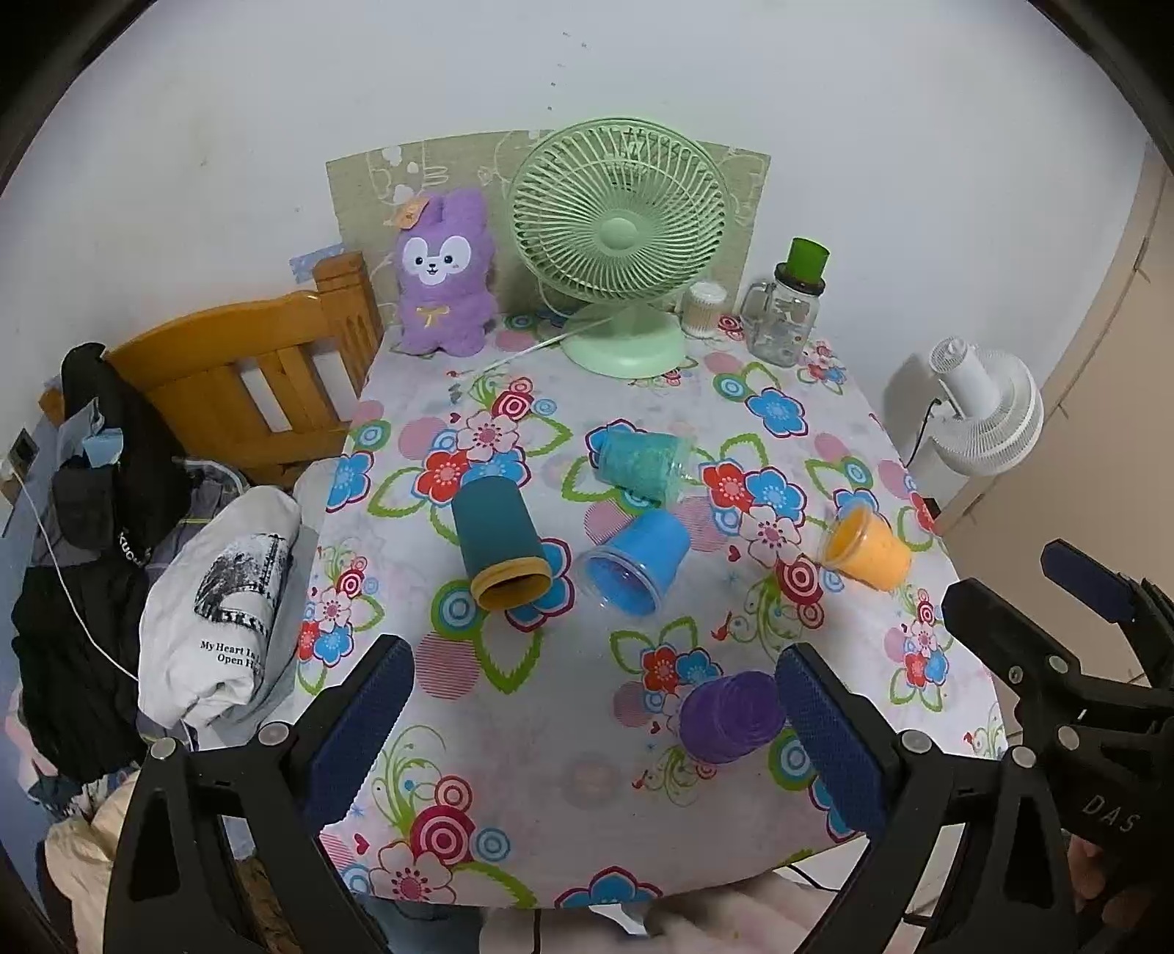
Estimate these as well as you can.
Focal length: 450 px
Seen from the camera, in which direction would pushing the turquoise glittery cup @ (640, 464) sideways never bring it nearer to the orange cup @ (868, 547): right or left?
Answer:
left
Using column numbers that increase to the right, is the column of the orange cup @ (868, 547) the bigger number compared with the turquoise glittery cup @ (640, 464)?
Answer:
yes
